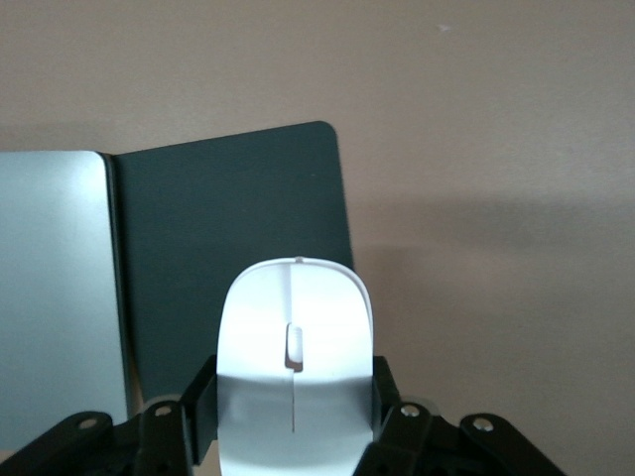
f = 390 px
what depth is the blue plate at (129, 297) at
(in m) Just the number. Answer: not visible
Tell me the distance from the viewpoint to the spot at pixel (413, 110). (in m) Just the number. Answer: 0.235
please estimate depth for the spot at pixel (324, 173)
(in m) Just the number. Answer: 0.242
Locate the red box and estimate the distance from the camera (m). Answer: not in the image
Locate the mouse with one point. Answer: (294, 356)
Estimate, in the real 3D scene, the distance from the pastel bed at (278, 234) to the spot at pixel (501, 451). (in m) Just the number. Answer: no pastel bed visible
